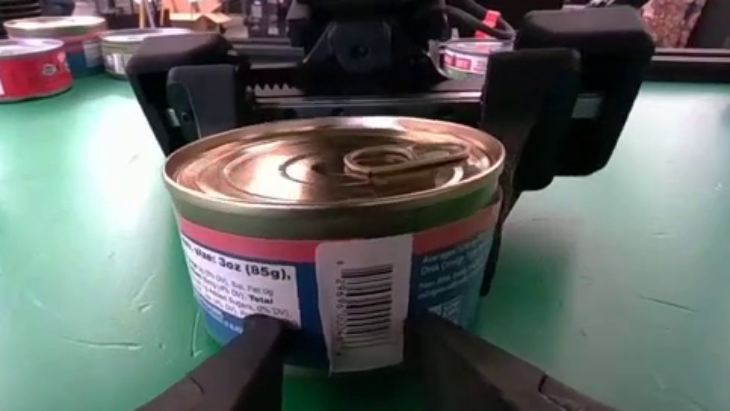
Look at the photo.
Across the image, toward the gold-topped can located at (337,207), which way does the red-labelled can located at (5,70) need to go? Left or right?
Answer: right
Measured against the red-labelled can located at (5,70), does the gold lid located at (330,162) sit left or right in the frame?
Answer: right
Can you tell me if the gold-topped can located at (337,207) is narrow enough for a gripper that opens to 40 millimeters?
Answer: no
